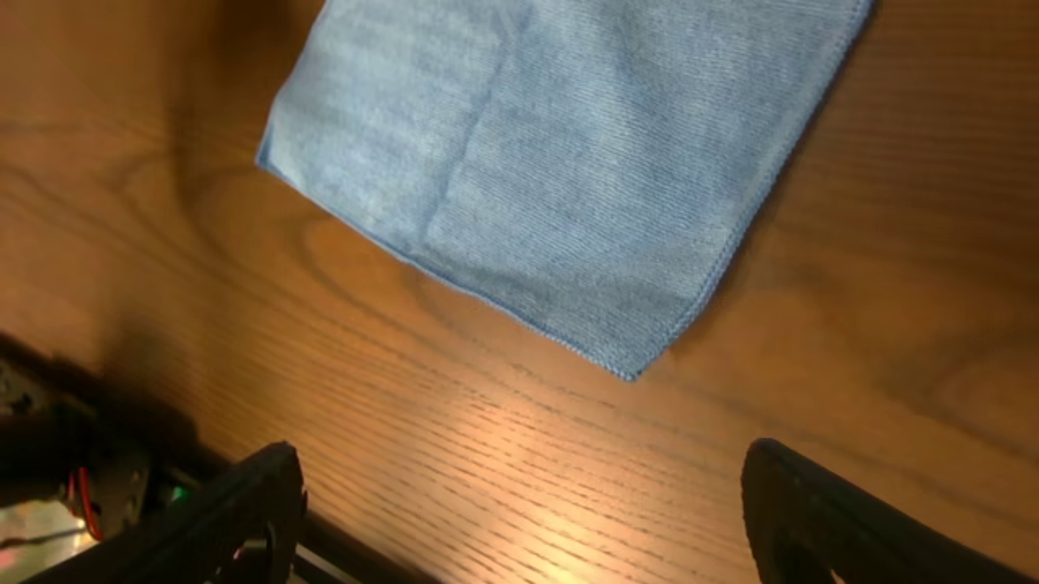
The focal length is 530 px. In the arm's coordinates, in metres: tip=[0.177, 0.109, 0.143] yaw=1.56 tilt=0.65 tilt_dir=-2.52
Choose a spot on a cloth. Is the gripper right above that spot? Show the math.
Cloth: at (546, 140)
Going straight down, the gripper lands at: (657, 395)
Offset right in the picture ≈ -0.051 m
Offset up in the picture ≈ 0.123 m
Picture right, in the arm's axes = (cos(yaw), sin(yaw)) = (cos(1.56), sin(1.56)) = (0.011, 1.000)
Picture up, in the arm's axes = (-sin(yaw), cos(yaw)) = (-1.000, 0.011)
Move = offset right × picture right + offset up × picture up = -0.051 × (0.011, 1.000) + 0.123 × (-1.000, 0.011) = (-0.124, -0.050) m
Goal = tip + move = (0.177, 0.109) + (-0.124, -0.050) = (0.053, 0.059) m
Distance to move = √((-0.124)² + (-0.050)²) = 0.134 m
Lined up (within 0.02 m)? 0.134 ≥ 0.02, so no
